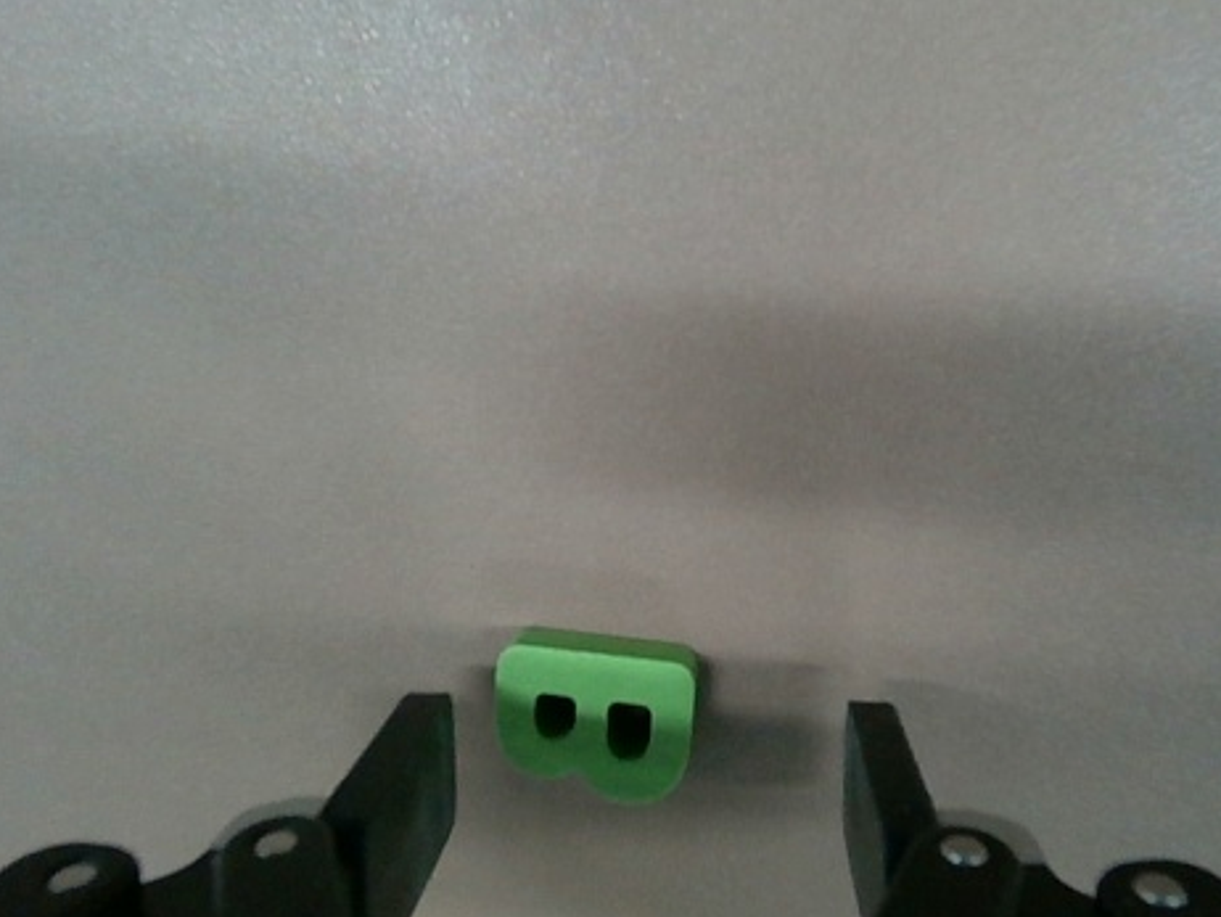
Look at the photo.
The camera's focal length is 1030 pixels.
* **estimated width of the small green letter at 593,706 (cm):** 3
* **the small green letter at 593,706 distance from lens (cm):** 16
